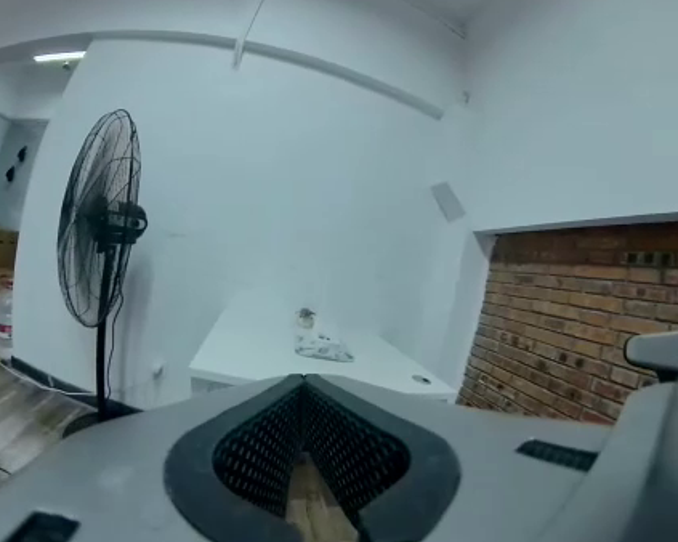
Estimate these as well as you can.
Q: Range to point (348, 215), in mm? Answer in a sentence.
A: Measured from the camera, point (348, 215) is 1148 mm away.
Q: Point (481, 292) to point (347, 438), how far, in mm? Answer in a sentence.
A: Point (481, 292) and point (347, 438) sit about 1394 mm from each other.
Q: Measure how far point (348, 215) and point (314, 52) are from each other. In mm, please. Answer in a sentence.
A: Point (314, 52) lies at a distance from point (348, 215) of about 886 mm.
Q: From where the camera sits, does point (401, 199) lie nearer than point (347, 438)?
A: no
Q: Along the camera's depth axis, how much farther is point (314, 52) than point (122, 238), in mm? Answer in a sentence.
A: Subtracting the depth of point (122, 238) from that of point (314, 52) gives 359 mm.
